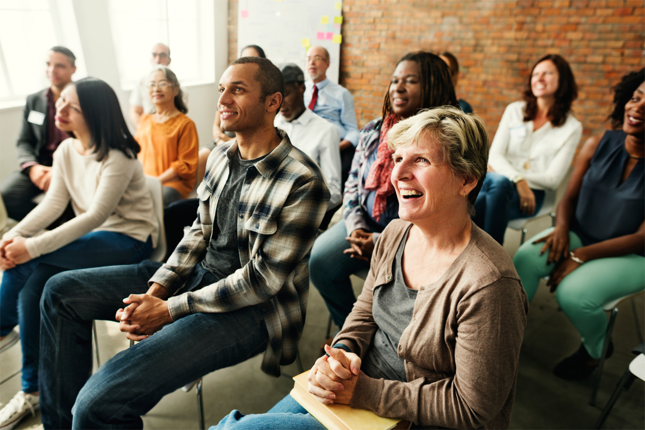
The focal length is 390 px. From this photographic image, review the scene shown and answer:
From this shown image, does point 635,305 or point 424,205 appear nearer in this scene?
point 424,205

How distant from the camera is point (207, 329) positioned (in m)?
1.26

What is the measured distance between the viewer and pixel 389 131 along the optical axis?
108 cm

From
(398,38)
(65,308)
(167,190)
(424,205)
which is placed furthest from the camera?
(398,38)

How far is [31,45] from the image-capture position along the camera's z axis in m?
2.06

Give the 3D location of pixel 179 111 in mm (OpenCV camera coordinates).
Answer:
(-707, -511, 1912)

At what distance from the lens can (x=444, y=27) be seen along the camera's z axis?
481 centimetres

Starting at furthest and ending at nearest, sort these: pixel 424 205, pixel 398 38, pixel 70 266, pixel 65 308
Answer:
pixel 398 38, pixel 70 266, pixel 65 308, pixel 424 205

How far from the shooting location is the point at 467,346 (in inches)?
34.1

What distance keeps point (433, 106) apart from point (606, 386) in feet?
5.24

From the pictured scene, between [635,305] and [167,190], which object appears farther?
[635,305]

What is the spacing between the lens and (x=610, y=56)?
4.38 metres

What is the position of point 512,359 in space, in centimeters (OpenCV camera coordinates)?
(42, 32, 86)

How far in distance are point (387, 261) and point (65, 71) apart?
2154mm

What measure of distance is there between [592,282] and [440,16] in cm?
409

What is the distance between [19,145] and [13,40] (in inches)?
28.6

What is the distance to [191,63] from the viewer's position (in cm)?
180

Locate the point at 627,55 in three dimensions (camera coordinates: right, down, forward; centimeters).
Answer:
(340, -177, 431)

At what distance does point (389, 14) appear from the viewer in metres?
4.33

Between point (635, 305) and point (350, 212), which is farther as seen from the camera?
point (635, 305)

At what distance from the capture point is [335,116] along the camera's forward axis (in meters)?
2.84

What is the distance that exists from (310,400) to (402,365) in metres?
0.28

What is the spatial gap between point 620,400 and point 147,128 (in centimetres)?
267
